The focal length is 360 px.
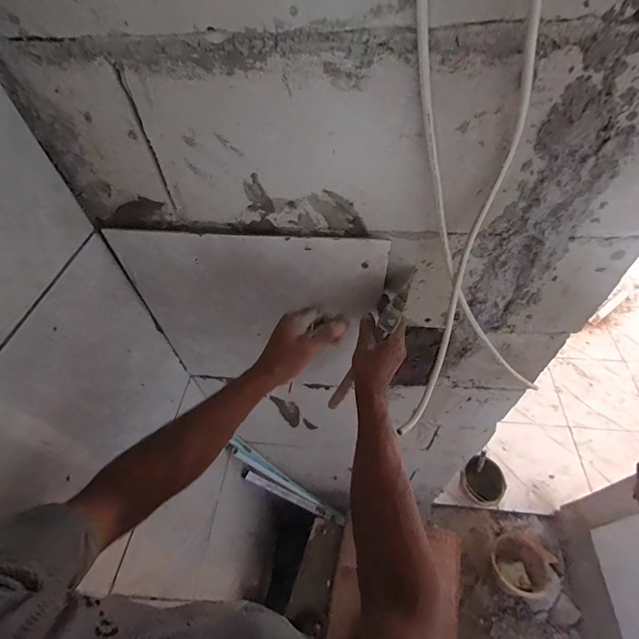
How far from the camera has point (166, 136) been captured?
15.81 inches

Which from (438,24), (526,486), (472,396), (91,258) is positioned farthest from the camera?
(526,486)

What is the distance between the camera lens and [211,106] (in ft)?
1.237

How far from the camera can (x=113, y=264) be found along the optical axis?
0.544 meters

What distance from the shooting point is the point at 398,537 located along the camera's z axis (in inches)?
15.26

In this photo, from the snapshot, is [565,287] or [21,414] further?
[565,287]

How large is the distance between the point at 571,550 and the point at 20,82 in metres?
2.557

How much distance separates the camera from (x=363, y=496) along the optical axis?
0.428m

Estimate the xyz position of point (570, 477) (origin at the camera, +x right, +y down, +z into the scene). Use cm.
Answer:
(143.3, 90.3, 203.8)

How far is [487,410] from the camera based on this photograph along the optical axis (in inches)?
33.34

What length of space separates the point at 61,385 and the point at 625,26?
68.9 cm

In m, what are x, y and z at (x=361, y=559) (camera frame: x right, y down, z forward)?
(0.046, 0.265, 0.394)

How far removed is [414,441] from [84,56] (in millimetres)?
1044

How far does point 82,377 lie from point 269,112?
423mm

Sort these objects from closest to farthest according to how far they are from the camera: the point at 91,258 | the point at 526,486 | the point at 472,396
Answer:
1. the point at 91,258
2. the point at 472,396
3. the point at 526,486

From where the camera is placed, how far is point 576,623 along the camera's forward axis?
164.6cm

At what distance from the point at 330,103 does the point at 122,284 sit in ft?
1.369

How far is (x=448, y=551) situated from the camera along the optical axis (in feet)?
4.201

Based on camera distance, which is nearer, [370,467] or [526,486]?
[370,467]

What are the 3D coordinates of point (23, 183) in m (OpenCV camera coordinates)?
(-0.334, -0.153, 0.402)

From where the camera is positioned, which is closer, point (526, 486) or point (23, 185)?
point (23, 185)

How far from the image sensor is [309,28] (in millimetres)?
317

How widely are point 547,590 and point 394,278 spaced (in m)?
2.069
